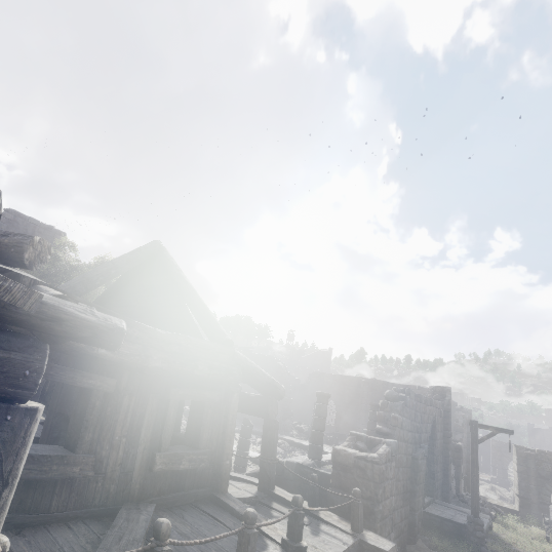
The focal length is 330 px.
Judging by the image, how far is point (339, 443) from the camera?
31.3 metres

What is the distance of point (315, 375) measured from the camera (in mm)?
42160

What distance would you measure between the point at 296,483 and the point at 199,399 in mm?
5546

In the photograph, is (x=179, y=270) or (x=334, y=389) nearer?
(x=179, y=270)

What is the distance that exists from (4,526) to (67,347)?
2253mm

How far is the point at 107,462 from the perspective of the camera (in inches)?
205

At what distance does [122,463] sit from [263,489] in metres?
4.43

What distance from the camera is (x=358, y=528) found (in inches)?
276

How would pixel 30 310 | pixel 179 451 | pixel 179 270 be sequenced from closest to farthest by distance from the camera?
pixel 30 310, pixel 179 451, pixel 179 270

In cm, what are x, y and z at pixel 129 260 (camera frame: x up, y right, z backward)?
(43, -419, -931)

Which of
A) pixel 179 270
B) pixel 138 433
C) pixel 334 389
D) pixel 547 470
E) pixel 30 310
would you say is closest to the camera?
pixel 30 310

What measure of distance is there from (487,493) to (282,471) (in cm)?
5321

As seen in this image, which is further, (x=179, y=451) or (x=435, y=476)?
(x=435, y=476)

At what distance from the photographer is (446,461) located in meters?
19.4

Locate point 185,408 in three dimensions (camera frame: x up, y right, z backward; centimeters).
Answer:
(-831, -566, -2032)

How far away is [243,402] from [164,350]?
397 cm

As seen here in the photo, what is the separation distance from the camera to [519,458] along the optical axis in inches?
1117

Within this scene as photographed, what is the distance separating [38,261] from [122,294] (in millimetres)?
7766

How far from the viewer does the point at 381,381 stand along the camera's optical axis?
37.6 metres

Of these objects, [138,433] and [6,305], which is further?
[138,433]

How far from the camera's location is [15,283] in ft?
6.10

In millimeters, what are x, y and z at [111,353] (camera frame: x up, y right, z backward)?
(-1282, -2702, -5336)

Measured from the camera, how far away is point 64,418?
694cm
